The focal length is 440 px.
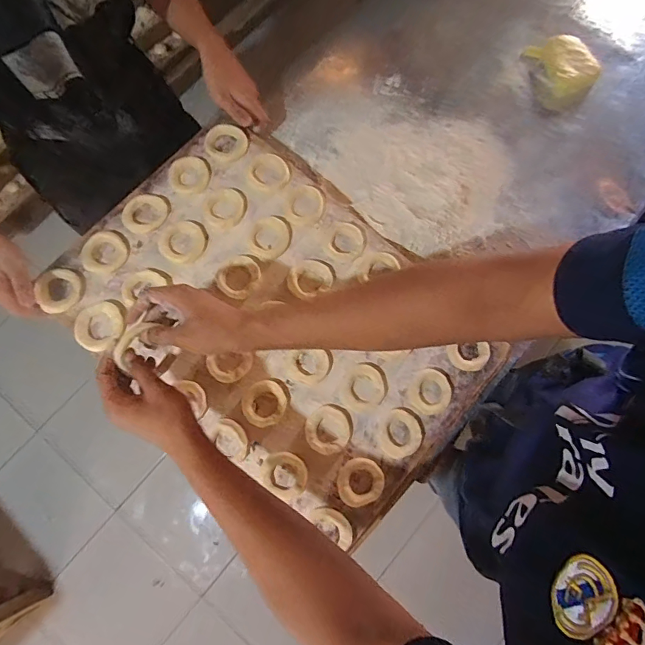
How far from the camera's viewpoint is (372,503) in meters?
0.593

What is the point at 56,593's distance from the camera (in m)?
1.415

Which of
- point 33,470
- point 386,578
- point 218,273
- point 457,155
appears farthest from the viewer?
point 33,470

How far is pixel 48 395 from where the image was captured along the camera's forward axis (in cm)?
165.8

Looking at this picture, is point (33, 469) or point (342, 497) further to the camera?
point (33, 469)

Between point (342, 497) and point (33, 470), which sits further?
point (33, 470)

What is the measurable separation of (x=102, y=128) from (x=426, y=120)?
0.570 meters

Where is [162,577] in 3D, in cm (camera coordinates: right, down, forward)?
(-51.6, 82.1, 142.9)

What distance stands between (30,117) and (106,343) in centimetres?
37.2

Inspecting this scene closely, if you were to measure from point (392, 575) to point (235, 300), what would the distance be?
109.6 centimetres

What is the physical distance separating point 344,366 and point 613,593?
421mm

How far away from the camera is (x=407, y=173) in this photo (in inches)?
29.51

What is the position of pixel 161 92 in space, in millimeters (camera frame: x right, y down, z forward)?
(-311, -444, 858)

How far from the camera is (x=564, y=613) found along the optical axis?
10.78 inches

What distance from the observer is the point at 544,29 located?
0.834m

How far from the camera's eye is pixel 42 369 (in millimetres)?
1679

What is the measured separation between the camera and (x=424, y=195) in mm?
726

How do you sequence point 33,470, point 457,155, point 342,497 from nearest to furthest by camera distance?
1. point 342,497
2. point 457,155
3. point 33,470

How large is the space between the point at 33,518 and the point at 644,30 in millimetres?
2139

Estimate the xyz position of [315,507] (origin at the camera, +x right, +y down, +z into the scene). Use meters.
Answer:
(-0.009, 0.247, 0.593)

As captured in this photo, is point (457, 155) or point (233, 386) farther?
point (457, 155)

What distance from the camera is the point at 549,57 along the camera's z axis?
32.46 inches

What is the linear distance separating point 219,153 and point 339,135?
21.3cm
